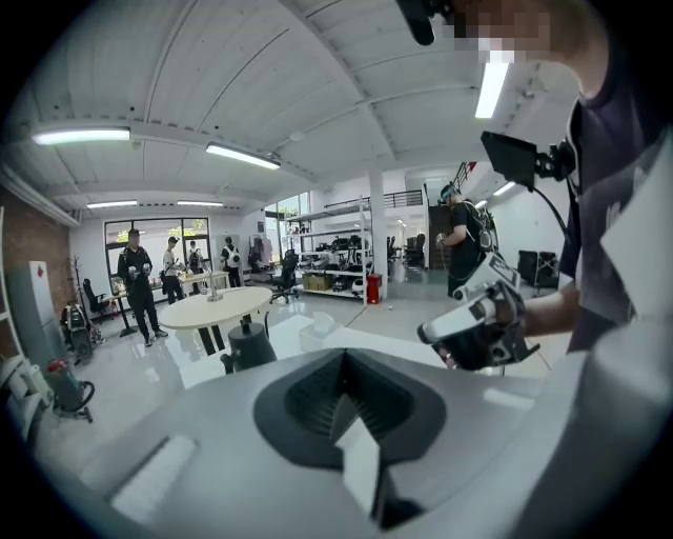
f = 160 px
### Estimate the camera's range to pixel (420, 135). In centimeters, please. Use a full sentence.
Pixel (420, 135) lies at roughly 197.3cm from the camera.

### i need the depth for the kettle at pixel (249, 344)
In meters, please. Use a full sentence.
In camera coordinates, the kettle at pixel (249, 344) has a depth of 0.353m.

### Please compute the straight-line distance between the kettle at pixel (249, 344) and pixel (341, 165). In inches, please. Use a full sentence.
The distance of the kettle at pixel (249, 344) from pixel (341, 165) is about 147.2in.

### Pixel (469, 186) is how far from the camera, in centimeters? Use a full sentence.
In camera coordinates, pixel (469, 186) has a depth of 357.0cm.

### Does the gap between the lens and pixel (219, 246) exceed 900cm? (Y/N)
N

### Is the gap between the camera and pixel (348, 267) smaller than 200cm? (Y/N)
N

